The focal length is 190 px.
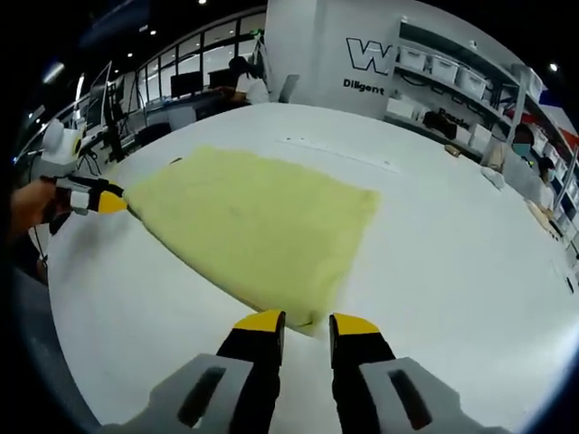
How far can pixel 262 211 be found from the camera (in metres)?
0.215

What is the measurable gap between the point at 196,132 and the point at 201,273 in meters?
0.529

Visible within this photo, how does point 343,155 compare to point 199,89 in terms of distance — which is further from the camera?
point 199,89

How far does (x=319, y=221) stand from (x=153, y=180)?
0.294 m

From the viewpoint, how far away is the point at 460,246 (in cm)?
19.9

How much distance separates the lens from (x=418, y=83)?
1508mm

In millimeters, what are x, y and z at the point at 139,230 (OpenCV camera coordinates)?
(-212, 5, 188)

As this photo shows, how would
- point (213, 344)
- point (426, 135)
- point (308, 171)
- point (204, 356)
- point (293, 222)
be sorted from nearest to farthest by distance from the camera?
point (204, 356), point (213, 344), point (293, 222), point (308, 171), point (426, 135)

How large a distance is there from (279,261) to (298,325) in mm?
58

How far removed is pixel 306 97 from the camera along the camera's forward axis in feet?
7.111

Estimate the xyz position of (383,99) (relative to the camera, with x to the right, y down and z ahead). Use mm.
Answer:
(1056, -1601, 1867)

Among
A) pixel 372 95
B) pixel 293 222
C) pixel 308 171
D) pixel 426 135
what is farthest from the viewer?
pixel 372 95

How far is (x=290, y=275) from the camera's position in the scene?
15.4cm

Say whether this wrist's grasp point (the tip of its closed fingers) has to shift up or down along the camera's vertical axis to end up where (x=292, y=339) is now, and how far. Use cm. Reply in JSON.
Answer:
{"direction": "down", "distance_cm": 2.8}

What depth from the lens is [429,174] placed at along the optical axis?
0.356 metres

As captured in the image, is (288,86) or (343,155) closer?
(343,155)

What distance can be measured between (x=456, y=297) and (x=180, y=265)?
0.291 m

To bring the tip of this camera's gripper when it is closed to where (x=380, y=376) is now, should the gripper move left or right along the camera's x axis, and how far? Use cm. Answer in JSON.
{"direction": "right", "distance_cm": 1.7}

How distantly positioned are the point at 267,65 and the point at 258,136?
2.254 metres

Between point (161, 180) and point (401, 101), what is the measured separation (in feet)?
6.646

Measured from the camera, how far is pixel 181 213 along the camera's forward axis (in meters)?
0.205

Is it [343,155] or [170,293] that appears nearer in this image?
[170,293]

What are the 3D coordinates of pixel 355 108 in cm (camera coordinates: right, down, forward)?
(73.3, -153.9, 207.2)

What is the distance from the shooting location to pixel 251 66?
1.472 metres

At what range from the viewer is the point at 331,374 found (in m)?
0.104

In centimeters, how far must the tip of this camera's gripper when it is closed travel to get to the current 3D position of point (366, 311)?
4.9

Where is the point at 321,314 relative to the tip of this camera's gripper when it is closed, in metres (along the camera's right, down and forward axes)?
(0.005, 0.011, 0.005)
